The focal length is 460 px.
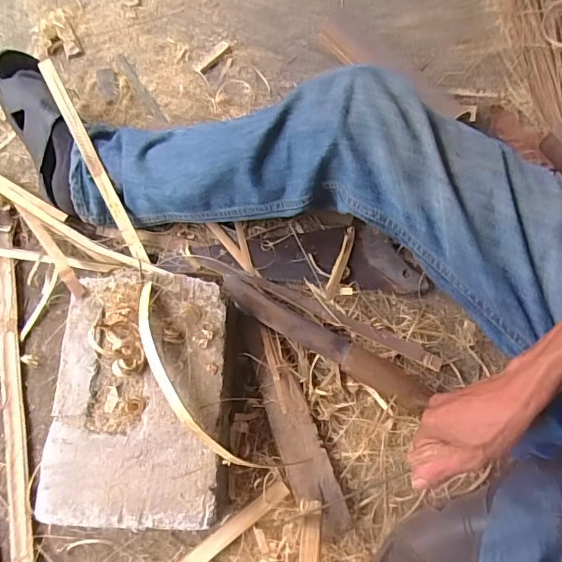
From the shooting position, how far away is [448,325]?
24.33 inches

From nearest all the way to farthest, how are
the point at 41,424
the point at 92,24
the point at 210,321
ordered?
the point at 210,321, the point at 41,424, the point at 92,24

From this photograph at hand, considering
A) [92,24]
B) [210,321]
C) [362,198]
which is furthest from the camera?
[92,24]

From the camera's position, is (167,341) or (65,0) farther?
(65,0)

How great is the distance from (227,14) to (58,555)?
887mm

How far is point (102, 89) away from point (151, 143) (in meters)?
0.248

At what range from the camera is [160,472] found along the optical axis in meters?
0.499

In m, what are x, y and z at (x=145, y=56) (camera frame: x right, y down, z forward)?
(-0.240, -0.396, 0.812)

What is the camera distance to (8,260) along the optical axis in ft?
2.223

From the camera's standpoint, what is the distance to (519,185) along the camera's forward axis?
0.435 metres

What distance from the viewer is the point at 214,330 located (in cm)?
54.4

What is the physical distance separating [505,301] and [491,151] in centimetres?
14.5

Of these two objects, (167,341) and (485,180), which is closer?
(485,180)

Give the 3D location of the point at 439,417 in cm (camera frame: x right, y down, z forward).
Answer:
(15.2, 13.1, 44.0)

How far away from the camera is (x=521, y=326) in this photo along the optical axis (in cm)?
42.7

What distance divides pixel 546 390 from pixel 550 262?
11.7 centimetres

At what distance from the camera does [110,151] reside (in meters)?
0.642

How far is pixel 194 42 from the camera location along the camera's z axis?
822 millimetres

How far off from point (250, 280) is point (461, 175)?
297mm

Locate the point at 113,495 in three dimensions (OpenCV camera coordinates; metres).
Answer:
(-0.180, 0.230, 0.494)

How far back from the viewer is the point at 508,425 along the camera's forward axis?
39.4cm

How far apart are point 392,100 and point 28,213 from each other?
0.545 m

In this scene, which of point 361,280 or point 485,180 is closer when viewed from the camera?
point 485,180
